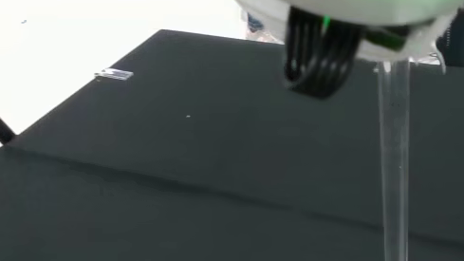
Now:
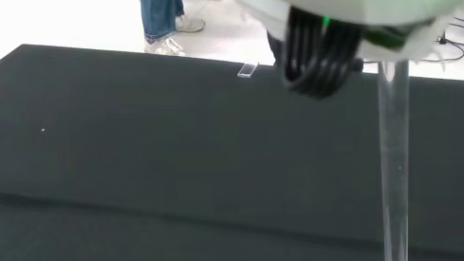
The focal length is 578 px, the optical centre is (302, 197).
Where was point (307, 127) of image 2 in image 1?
[452, 129]
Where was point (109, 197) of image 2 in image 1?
[255, 189]
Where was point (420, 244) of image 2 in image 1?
out of view
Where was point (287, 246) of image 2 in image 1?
[440, 255]
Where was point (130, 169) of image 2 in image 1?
[273, 161]
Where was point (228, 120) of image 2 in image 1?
[367, 116]
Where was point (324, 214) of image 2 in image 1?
out of view
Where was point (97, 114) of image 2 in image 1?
[237, 103]
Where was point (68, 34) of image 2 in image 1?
[175, 19]
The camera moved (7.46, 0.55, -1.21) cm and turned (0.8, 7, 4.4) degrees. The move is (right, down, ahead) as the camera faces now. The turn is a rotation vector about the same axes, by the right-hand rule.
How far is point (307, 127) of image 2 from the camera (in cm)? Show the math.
Same point in image 1: (452, 129)
Lens distortion: small
With the camera's turn undone = (452, 129) rotated by (-0.8, -7, -4.4) degrees = (373, 130)
Parallax in x = 373 - 307 = 66 px
Pixels from centre = 373 - 302 = 71 px
Depth = (focal length * move right - pixels from centre * move ahead) / parallax = (578 * 7.46 - 71 * (-1.21)) / 66 = (4311.88 - (-85.91)) / 66 = 4397.79 / 66 = 66.6 cm
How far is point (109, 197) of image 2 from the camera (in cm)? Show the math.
Same point in image 1: (255, 189)
Lens distortion: small
With the camera's turn undone = (255, 189) rotated by (-0.8, -7, -4.4) degrees = (183, 203)
Parallax in x = 183 - 109 = 74 px
Pixels from centre = 183 - 302 = -119 px
Depth = (focal length * move right - pixels from centre * move ahead) / parallax = (578 * 7.46 - (-119) * (-1.21)) / 74 = (4311.88 - 143.99) / 74 = 4167.89 / 74 = 56.3 cm
